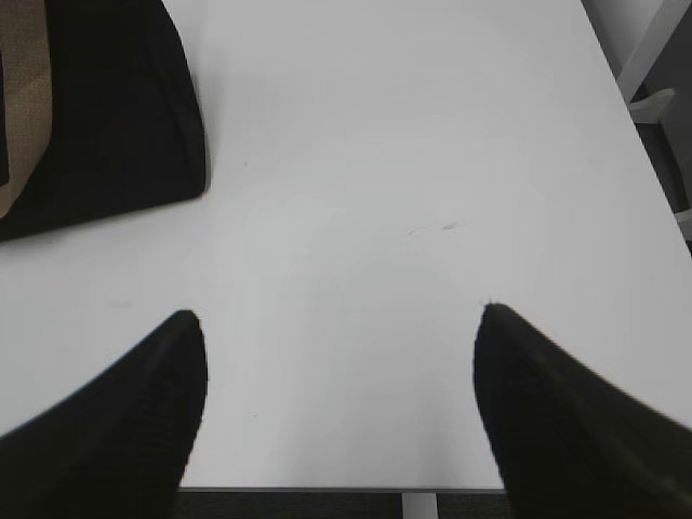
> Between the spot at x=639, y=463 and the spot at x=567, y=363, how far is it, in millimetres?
29
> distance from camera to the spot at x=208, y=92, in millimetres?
450
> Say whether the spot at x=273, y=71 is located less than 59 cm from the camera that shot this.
yes
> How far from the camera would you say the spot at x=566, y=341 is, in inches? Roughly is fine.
13
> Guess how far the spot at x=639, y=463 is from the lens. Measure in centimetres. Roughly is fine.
6
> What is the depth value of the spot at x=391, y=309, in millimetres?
347
